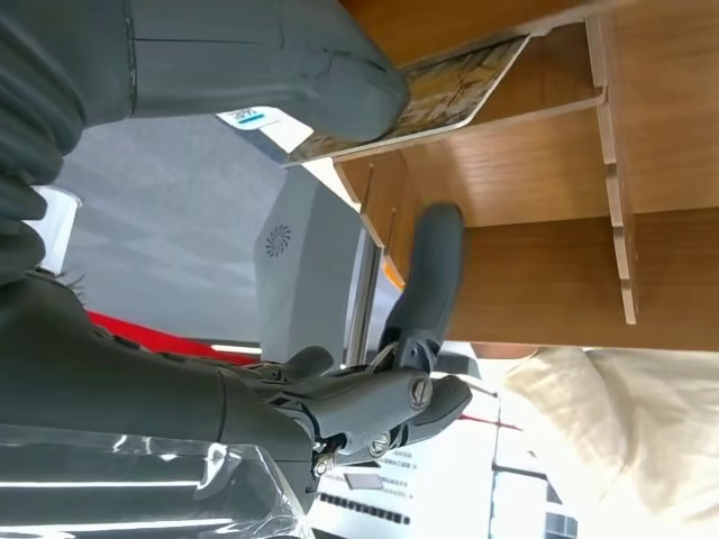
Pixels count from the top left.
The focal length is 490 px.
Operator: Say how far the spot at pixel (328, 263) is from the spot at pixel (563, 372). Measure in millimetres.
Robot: 594 mm
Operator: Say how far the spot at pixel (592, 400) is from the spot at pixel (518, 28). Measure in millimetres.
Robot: 590 mm
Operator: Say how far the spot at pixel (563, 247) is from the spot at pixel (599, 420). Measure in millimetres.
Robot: 472 mm
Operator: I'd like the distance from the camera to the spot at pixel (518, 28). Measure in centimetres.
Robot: 13.4 cm
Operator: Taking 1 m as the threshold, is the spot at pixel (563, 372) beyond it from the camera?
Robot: no
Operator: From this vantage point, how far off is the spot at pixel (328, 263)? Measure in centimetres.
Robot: 108.6 cm
